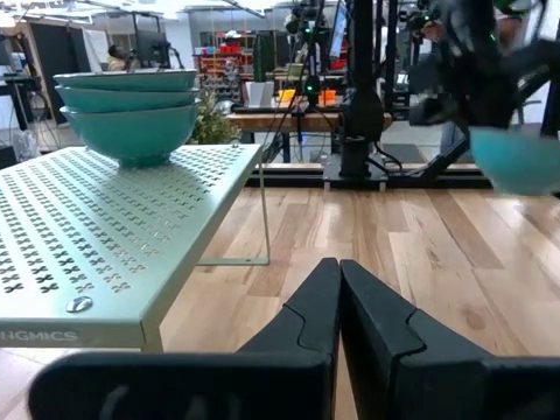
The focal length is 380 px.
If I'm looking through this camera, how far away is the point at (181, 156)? It's about 40.4 centimeters away.
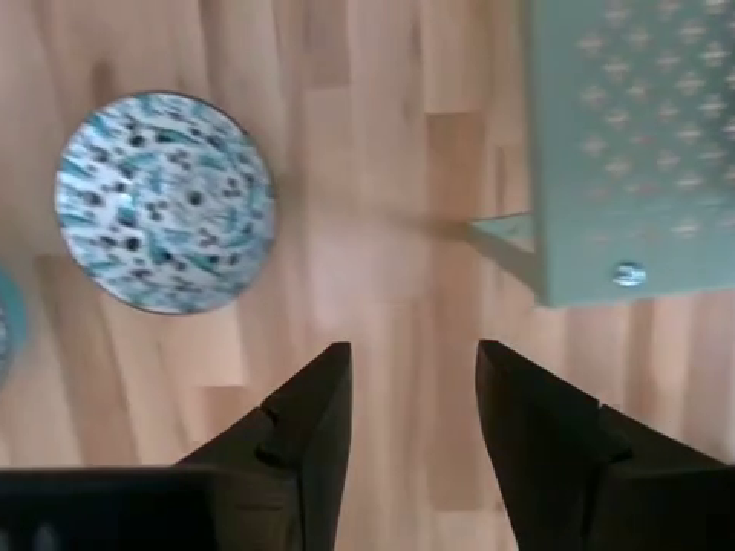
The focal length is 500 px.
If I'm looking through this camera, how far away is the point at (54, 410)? It's about 35.8 centimeters away.
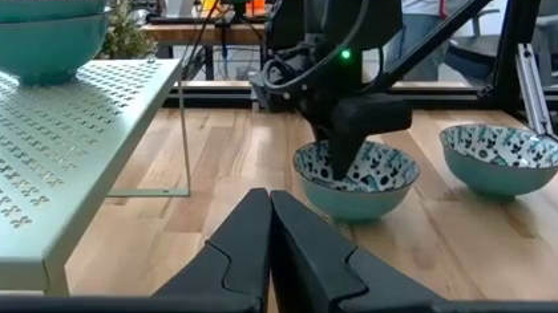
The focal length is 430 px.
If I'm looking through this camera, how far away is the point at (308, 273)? It's about 7.2 centimeters away.
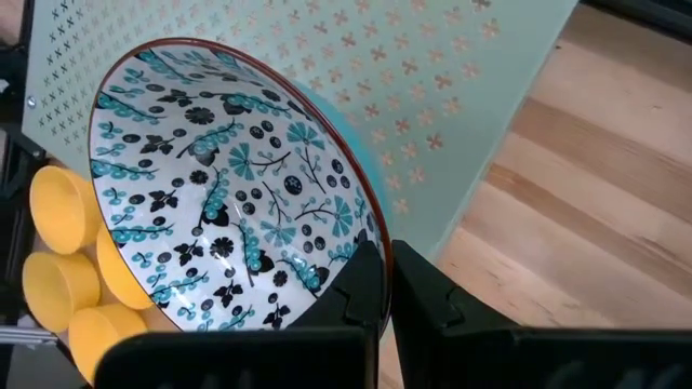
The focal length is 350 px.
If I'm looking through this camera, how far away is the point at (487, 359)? It's about 4.2 centimeters away.
